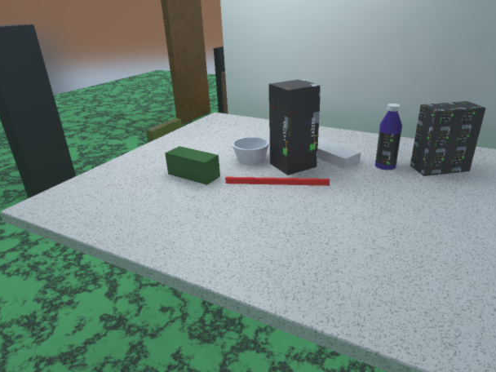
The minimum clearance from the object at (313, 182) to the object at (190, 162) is 3 centimeters.
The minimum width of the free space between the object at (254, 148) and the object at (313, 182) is 10 centimeters.
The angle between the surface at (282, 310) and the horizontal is 0 deg.
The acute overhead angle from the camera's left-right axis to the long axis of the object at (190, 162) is 33 deg.
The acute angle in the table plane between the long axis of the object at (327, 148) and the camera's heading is 35 deg.
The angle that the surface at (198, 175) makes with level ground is 90 deg.
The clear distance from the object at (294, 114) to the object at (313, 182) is 5 centimeters.
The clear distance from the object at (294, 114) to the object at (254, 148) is 1 centimeter.
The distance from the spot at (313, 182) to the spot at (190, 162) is 32 centimeters.
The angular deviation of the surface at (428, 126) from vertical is 0 deg.
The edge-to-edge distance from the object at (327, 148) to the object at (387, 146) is 4 centimeters.
